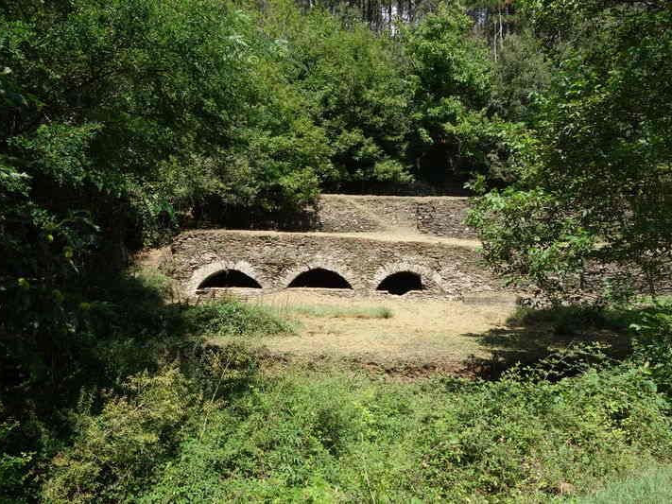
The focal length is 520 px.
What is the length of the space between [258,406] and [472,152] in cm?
1969

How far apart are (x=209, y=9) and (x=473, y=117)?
62.3 feet

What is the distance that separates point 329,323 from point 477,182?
4.49m

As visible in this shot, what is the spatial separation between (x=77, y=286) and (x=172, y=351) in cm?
193

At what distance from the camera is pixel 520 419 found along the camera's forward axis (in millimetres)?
5932

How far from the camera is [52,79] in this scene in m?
5.79

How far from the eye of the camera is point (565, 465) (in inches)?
204

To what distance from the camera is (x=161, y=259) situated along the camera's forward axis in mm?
15392

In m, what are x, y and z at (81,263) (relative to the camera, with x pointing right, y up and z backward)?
(-4.23, -0.19, -8.70)

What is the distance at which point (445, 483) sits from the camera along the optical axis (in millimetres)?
5099

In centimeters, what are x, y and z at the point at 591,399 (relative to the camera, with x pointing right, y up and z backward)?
(301, -174, -613)

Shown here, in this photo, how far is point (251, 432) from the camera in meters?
5.95

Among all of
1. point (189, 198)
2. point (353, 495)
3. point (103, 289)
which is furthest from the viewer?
point (189, 198)

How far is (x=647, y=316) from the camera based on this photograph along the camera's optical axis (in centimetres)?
582

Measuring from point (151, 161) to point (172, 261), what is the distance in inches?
359

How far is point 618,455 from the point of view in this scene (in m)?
5.17

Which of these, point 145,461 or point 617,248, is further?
point 617,248

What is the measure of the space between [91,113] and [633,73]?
6.54 metres

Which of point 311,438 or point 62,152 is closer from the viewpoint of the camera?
point 62,152

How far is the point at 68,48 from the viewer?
5.78m

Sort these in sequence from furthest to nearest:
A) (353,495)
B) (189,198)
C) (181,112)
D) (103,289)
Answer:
(189,198), (103,289), (181,112), (353,495)

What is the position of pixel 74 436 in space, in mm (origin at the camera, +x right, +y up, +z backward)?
(-2638, -1857, -5271)

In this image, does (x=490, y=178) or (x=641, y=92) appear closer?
(x=641, y=92)
